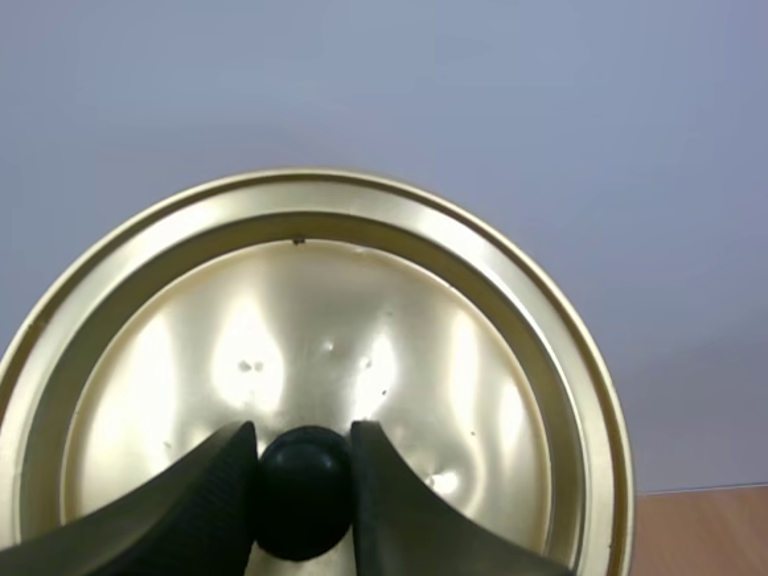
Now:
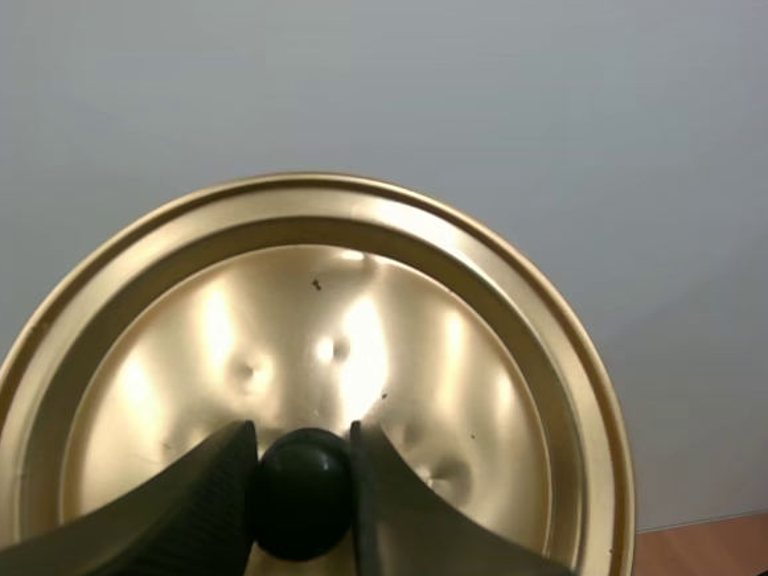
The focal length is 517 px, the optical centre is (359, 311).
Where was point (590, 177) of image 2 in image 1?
out of view
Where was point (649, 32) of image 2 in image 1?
out of view
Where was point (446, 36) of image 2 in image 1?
out of view
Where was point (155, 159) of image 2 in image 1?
out of view
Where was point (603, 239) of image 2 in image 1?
out of view
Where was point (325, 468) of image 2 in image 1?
moved
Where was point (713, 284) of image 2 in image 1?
out of view
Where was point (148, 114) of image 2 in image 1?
out of view
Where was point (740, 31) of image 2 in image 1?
out of view
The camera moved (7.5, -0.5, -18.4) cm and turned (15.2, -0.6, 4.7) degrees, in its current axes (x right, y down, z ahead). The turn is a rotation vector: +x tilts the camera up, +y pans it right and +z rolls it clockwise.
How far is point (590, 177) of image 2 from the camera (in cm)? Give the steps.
Match in image 1: out of view, so can't triangulate
Depth ~ 40.9 cm
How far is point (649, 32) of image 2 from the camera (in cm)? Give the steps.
Match in image 1: out of view, so can't triangulate
Depth ~ 36.2 cm
